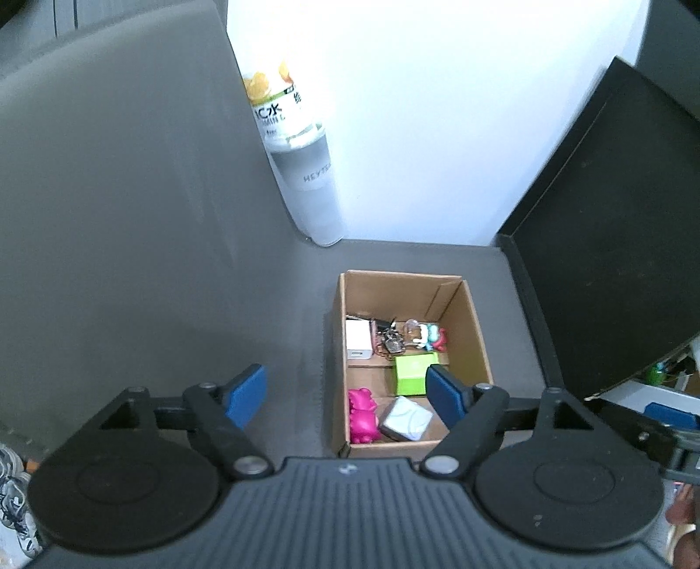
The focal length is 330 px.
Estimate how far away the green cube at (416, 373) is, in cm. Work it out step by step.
Real size ≈ 4.4 cm
Opposite edges: (416, 355), (418, 395)
Size in pixels = √((418 - 416)² + (395 - 355)²) = 40 px
Distance from the camera = focal length · real size / size in pixels = 330 · 4.4 / 40 = 36.3 cm
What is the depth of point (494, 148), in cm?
38.5
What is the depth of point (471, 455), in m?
0.062
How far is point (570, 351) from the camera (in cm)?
39.0
